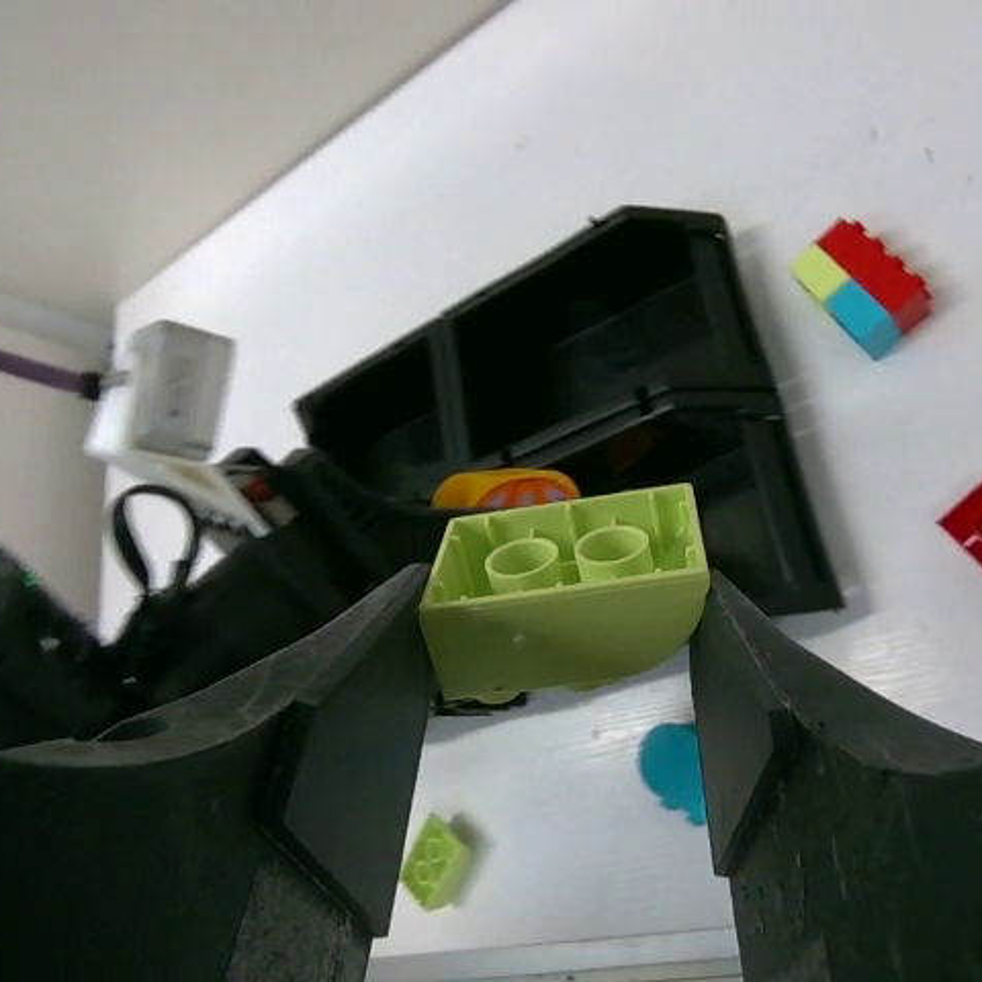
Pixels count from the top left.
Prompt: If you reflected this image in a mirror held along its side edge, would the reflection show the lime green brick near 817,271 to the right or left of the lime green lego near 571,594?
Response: Left

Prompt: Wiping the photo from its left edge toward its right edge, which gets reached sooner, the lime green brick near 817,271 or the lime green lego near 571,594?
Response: The lime green lego

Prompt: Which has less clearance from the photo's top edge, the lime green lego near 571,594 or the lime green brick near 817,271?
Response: The lime green brick

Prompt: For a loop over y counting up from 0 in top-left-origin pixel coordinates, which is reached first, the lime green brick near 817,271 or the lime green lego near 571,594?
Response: The lime green brick

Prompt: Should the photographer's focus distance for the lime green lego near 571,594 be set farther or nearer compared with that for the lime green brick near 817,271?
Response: Nearer

